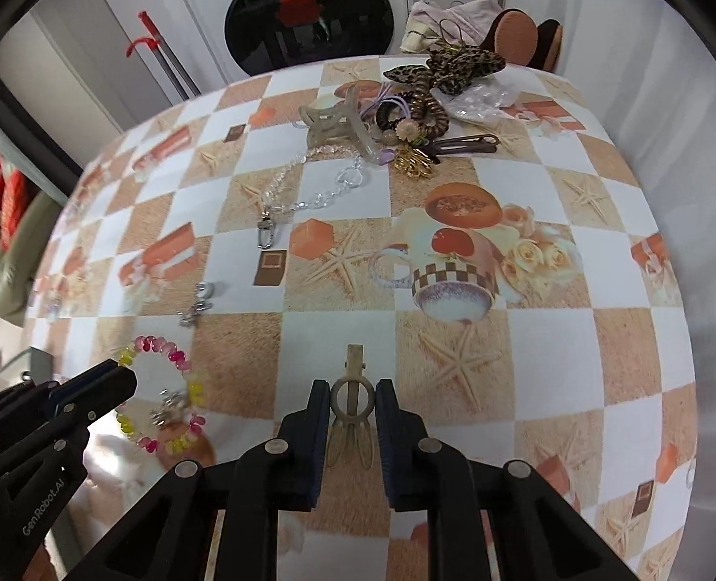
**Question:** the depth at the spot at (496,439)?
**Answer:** 13 cm

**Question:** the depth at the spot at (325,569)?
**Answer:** 11 cm

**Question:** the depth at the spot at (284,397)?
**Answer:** 15 cm

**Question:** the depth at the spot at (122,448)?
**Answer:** 15 cm

